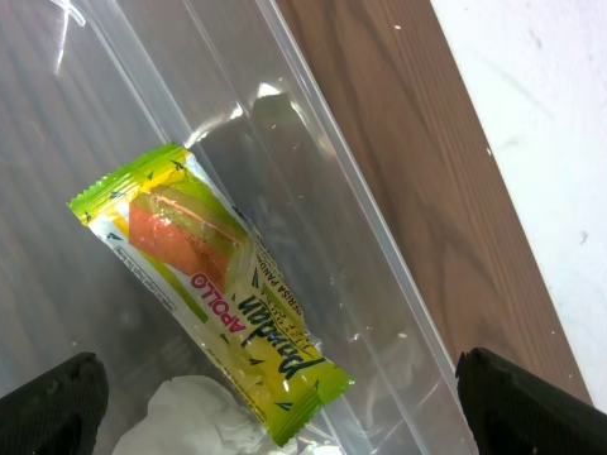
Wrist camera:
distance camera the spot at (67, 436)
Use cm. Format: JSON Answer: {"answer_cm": 8.1}
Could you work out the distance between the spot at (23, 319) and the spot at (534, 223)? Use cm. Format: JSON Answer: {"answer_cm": 36.7}
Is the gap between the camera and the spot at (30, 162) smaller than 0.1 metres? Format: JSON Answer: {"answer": false}
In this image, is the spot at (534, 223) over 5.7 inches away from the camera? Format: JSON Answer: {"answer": true}
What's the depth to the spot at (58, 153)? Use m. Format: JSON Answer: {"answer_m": 0.167}
